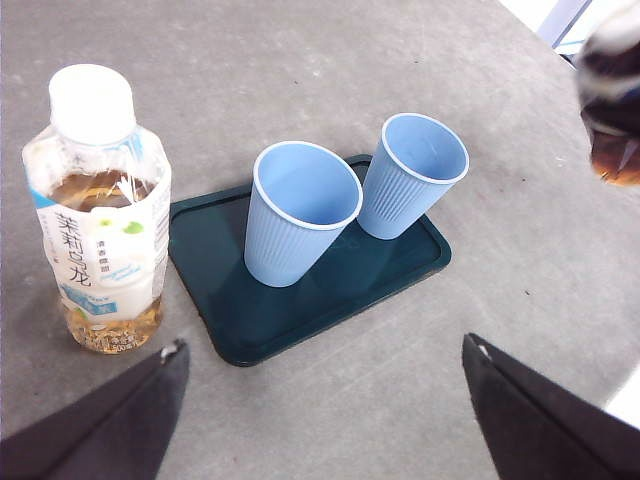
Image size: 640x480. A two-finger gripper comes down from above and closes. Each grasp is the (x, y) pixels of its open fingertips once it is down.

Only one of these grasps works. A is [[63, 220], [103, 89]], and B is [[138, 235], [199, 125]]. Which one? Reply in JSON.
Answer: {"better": "A", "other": "misses"}

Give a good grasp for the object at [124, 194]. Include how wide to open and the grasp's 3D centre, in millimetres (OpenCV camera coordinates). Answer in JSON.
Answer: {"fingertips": [[16, 110], [186, 163]], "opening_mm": 77, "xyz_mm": [-105, -48, 214]}

